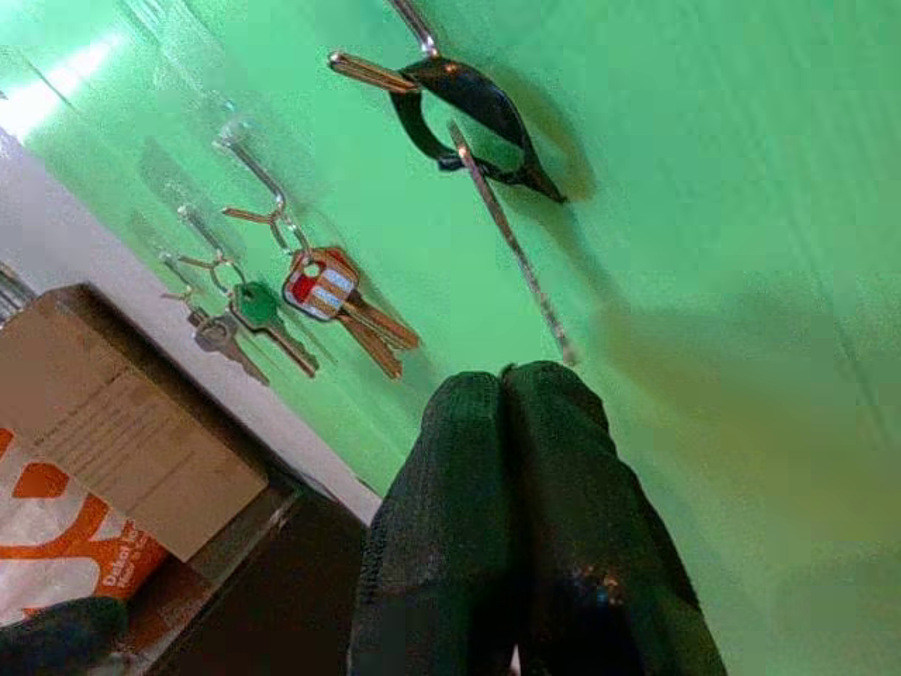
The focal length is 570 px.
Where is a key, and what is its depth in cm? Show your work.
Pixel: (255, 306)
Opposite edges: (235, 286), (318, 369)
Size in the image = √((318 - 235)² + (369 - 286)²) = 117 px
Actual size ≈ 5.3 cm
Distance from the camera = focal length × actual size / size in the image = 570 × 5.3 / 117 = 25.8 cm
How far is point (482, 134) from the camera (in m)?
0.09
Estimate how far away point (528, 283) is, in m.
0.11
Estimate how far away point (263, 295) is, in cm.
25.8
